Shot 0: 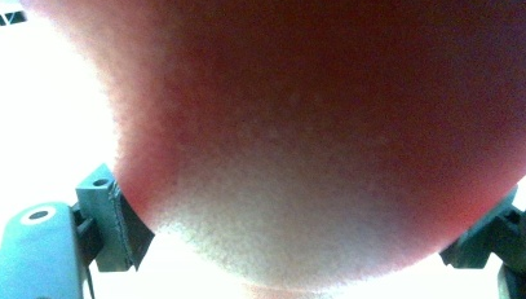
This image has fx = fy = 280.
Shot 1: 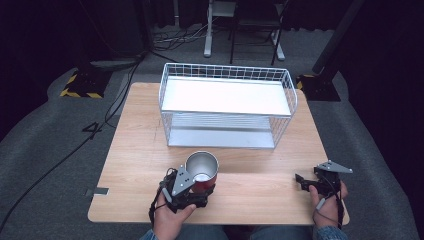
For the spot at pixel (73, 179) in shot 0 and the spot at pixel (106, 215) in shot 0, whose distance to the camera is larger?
the spot at pixel (73, 179) in shot 0
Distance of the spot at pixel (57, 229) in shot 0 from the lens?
2.4 in
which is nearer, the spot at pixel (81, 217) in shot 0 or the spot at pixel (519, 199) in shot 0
the spot at pixel (81, 217) in shot 0
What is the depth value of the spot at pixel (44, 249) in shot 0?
2.2 in
